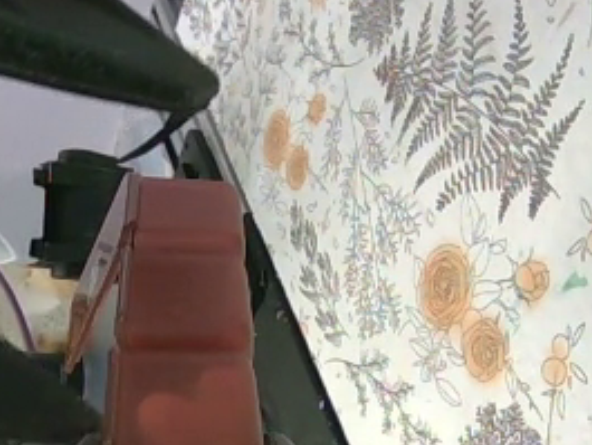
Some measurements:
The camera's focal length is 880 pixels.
Question: For the log: distance between the surface at 293,412 and the surface at 521,95?
Answer: 24.1 cm

Question: Say which is more distant from the camera: the surface at 425,5 or the surface at 23,180.
Answer: the surface at 23,180

Question: How far away does the surface at 331,202 sit from the point where this was shot?
Answer: 52.1 cm

Question: camera to the surface at 293,412 distance pls
Answer: 53.2 cm

Question: please estimate depth for the surface at 521,95
Answer: 38.7 cm

Question: Is the surface at 385,235 or the surface at 135,396 the nearer one?
Answer: the surface at 135,396

Question: Measure the straight-line distance from the surface at 385,235 to the surface at 331,202.
Answer: 6.2 cm

